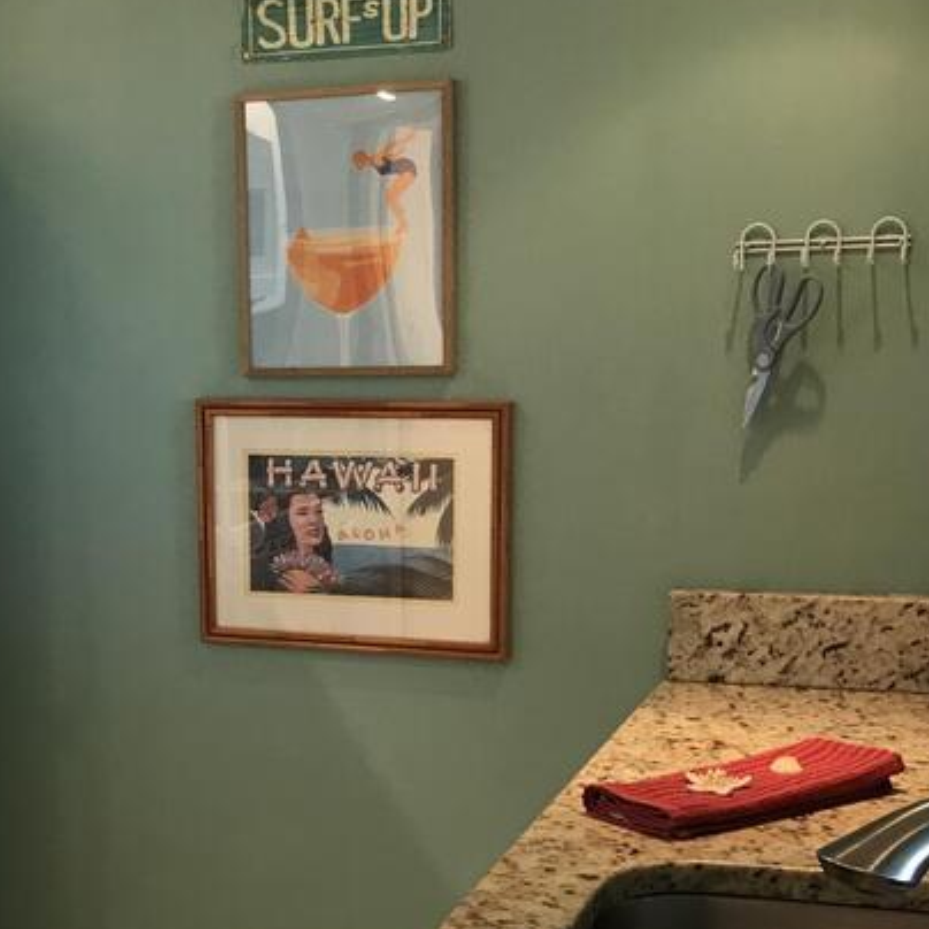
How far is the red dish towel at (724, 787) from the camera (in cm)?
182.2
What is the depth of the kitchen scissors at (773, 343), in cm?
223.5
